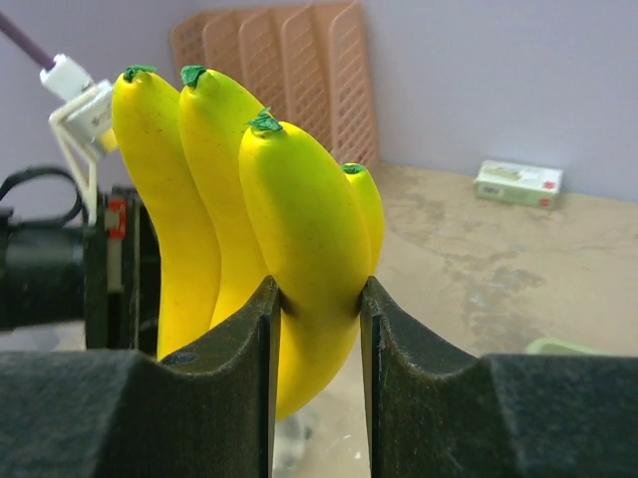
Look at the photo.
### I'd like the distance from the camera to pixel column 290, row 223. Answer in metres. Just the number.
0.108

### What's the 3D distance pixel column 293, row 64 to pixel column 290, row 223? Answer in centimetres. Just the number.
55.4

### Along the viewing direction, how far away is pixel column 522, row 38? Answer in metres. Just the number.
0.487

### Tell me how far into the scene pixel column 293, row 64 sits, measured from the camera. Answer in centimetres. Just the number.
59.1

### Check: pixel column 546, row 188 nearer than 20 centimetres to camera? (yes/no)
No

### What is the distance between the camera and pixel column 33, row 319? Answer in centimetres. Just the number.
20.0

